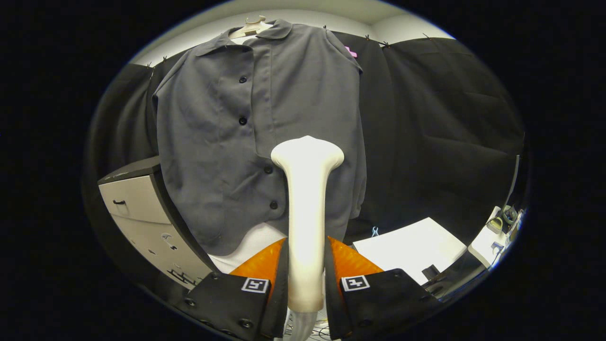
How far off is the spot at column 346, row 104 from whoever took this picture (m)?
0.227 m.

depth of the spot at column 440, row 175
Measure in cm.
71.0 cm.

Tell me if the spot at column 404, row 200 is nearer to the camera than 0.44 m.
No.

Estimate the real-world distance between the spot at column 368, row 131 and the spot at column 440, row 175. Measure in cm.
59.0 cm.

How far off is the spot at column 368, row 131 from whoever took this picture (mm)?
913 mm.

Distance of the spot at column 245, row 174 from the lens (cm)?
25.6 cm.

